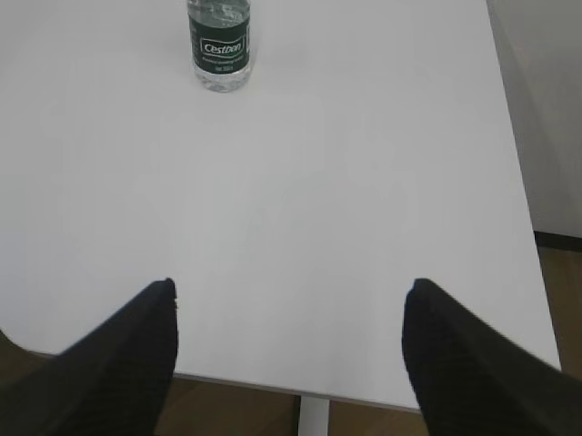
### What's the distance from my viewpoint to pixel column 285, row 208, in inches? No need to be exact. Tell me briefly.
Approximately 16 inches.

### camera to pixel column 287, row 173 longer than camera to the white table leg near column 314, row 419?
No.

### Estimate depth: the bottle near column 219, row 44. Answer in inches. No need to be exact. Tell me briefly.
Looks like 17 inches.

